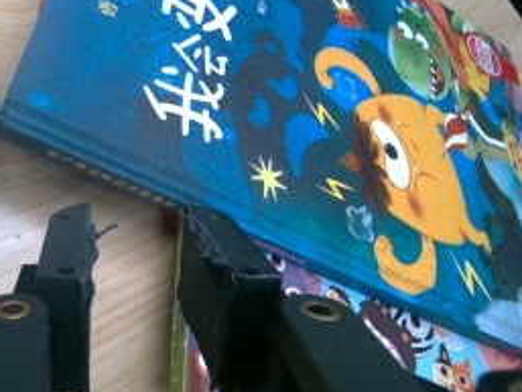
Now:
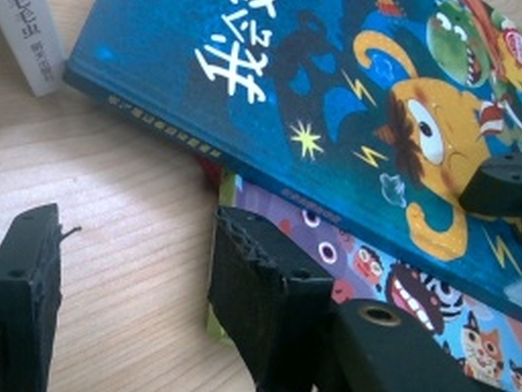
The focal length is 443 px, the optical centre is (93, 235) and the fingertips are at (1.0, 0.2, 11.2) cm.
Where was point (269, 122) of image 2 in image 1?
[227, 162]
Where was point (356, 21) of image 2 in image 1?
[316, 37]
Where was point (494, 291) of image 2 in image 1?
[465, 321]
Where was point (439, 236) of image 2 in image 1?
[408, 269]
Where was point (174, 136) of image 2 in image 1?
[123, 187]
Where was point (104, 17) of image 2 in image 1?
[40, 57]
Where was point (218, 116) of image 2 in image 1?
[171, 161]
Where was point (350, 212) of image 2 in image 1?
[316, 253]
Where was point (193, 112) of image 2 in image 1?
[144, 160]
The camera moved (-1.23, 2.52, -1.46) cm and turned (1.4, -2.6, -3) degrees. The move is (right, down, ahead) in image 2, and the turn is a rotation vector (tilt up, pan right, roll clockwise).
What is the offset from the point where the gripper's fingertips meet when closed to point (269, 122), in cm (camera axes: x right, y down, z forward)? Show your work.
In image 1: (227, 162)
Lens distortion: small
With the camera's turn undone = (227, 162) rotated by (-1.4, 2.6, 3) degrees = (252, 180)
Parallax in y = 180 − 122 = 58 px
Pixels from centre = 180 − 235 = -55 px
Depth = (focal length × move down − pixels from centre × move ahead) / parallax = (443 × 2.52 − (-55) × (-1.46)) / 58 = (1116.36 − 80.3) / 58 = 1036.06 / 58 = 17.9 cm
Right of the camera = (x − centre x) × depth / focal length = (269 − 93) × 17.9 / 443 = 7.1 cm
Down from the camera = (y − centre y) × depth / focal length = (122 − 235) × 17.9 / 443 = -4.6 cm
Offset = (right, down, depth) − fingertips = (7.1, -4.6, 17.9) − (1.0, 0.2, 11.2) = (6.1, -4.8, 6.7) cm
Between the fingers? no
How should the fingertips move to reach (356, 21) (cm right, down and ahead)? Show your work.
In image 1: (316, 37)
Lens distortion: small
With the camera's turn undone = (316, 37) rotated by (-1.4, 2.6, 3) degrees = (349, 58)
Parallax in y = 58 − 21 = 37 px
Pixels from centre = 58 − 235 = -177 px
Depth = (focal length × move down − pixels from centre × move ahead) / parallax = (443 × 2.52 − (-177) × (-1.46)) / 37 = (1116.36 − 258.42) / 37 = 857.94 / 37 = 23.2 cm
Right of the camera ≈ 13.9 cm
Down from the camera ≈ -11.4 cm
Offset = (right, down, depth) − fingertips = (13.9, -11.4, 23.2) − (1.0, 0.2, 11.2) = (12.9, -11.6, 12.0) cm
Between the fingers? no
